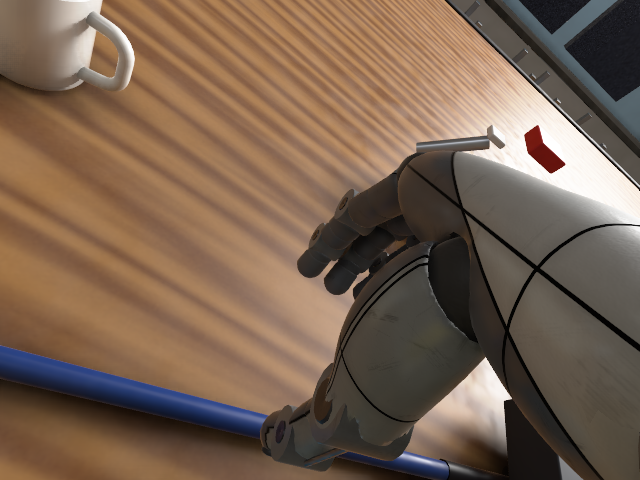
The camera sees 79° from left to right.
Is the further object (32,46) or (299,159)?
(299,159)

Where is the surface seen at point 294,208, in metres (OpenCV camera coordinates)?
(-0.027, -0.033, 0.401)

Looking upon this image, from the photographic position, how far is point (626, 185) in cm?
142.6

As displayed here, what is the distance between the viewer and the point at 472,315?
7.6 cm

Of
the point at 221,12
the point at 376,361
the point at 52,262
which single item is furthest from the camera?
the point at 221,12

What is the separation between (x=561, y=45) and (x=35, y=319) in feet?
12.073

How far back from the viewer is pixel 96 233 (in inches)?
10.88

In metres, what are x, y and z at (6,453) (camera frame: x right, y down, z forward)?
(-0.161, 0.110, 0.198)

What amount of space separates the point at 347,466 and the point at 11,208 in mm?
301

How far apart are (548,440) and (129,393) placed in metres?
0.228

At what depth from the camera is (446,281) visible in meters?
0.082

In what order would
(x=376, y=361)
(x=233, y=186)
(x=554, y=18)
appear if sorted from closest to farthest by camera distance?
(x=376, y=361) < (x=233, y=186) < (x=554, y=18)

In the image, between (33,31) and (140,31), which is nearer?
(33,31)

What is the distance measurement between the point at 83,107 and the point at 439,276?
13.61 inches

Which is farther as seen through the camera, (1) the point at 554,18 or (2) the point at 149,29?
(1) the point at 554,18

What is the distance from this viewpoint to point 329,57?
608mm

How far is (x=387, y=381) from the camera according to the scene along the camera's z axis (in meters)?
0.090

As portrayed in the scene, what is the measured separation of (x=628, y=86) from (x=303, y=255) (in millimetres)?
2874

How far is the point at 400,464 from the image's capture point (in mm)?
305

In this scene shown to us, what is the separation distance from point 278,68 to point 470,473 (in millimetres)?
502

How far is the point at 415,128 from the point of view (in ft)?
2.154

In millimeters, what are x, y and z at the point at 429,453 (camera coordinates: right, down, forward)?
(98, 191, 345)

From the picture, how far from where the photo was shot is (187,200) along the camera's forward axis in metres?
0.333
